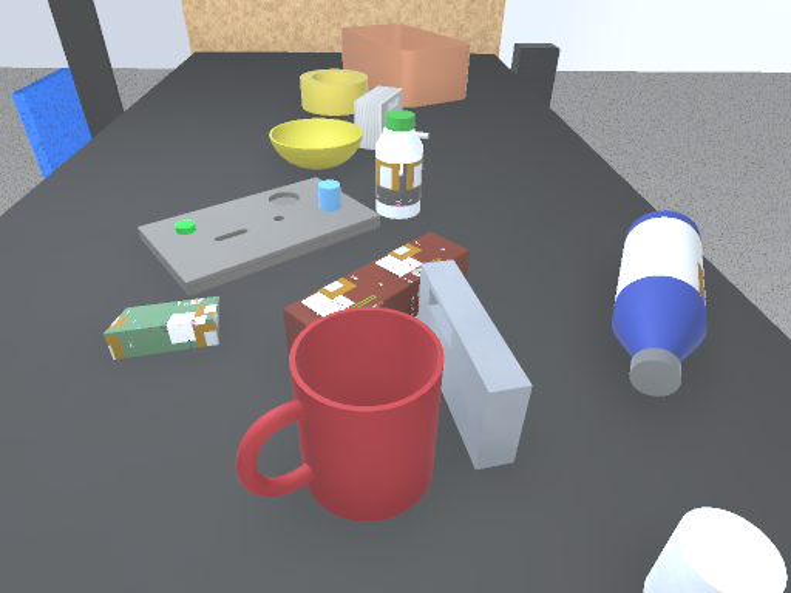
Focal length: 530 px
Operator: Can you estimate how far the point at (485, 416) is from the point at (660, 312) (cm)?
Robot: 15.9
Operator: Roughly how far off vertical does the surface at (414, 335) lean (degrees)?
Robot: 0
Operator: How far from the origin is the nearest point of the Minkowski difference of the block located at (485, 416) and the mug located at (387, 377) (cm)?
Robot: 2.2
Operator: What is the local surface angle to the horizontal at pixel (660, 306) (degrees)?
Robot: 27
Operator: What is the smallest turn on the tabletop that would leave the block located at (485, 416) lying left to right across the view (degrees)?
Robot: 76
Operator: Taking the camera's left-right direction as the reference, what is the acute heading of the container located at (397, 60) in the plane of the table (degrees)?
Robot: 58
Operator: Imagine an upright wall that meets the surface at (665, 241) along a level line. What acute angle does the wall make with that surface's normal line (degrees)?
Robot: 10
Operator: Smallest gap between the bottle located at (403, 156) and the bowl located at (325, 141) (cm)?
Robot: 8.8
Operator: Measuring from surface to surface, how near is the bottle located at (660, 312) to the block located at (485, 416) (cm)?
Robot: 8.9
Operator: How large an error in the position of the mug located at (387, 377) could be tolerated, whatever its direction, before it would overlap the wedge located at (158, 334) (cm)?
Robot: 12.1
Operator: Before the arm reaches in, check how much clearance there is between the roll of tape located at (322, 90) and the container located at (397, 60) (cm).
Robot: 4.0
